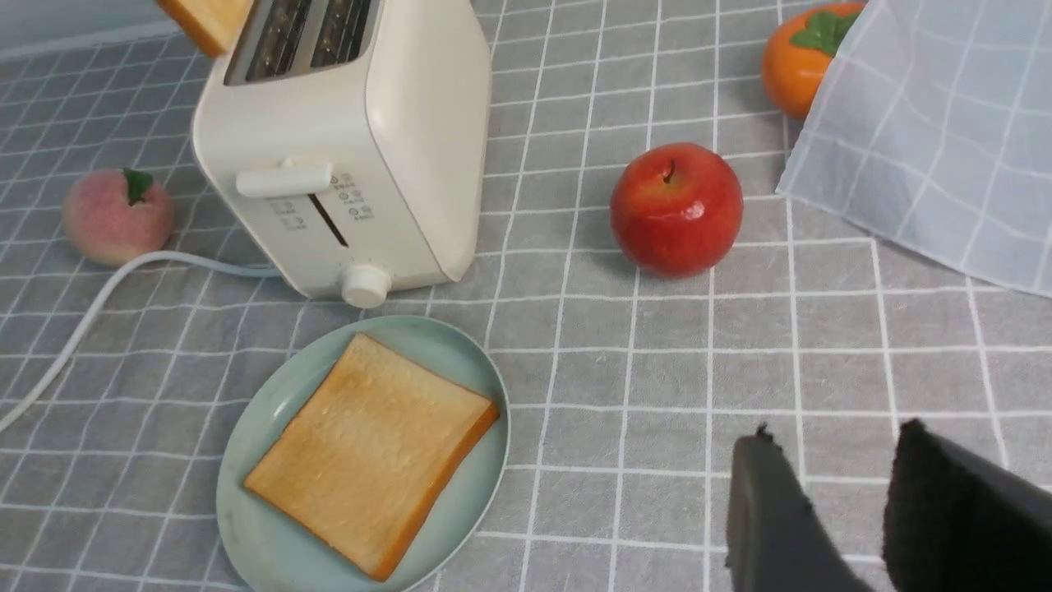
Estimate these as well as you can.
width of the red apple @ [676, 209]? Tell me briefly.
79 millimetres, roughly.
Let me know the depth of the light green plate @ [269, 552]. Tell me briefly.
447 millimetres from the camera.
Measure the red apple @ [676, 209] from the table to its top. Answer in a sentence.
It stands 74 millimetres high.
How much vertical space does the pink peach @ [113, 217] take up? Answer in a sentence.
It's 74 millimetres tall.
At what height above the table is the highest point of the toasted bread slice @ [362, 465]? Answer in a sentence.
It reaches 23 millimetres.
